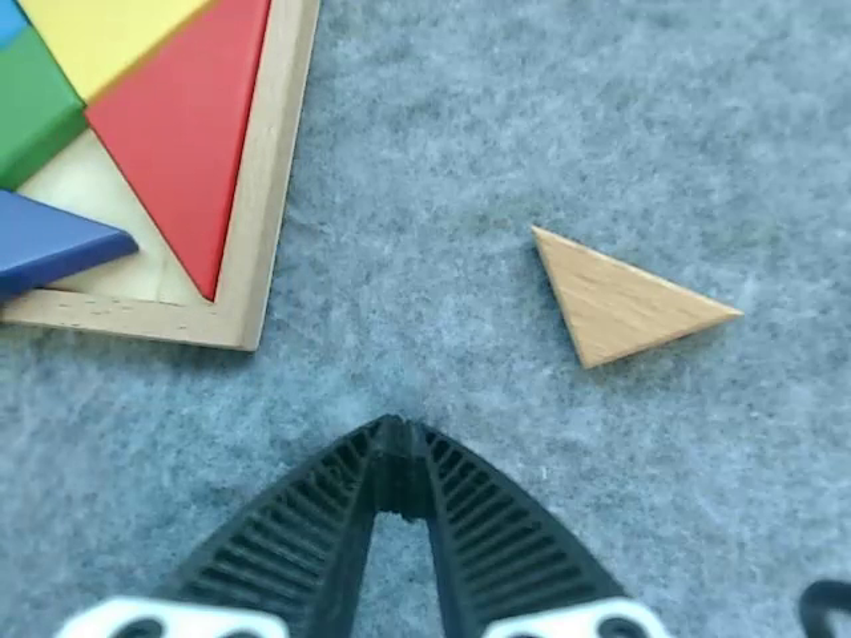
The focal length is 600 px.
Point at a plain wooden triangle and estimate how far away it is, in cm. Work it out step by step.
Location: (625, 299)
Edges: (597, 365), (637, 268)
Size in the image = √((637 - 597)² + (365 - 268)²) = 105 px
Physical size ≈ 2.2 cm
Depth = focal length · physical size / size in the image = 600 · 2.2 / 105 = 12.6 cm
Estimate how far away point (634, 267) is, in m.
0.129
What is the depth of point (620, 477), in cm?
13.1
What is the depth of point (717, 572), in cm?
12.4
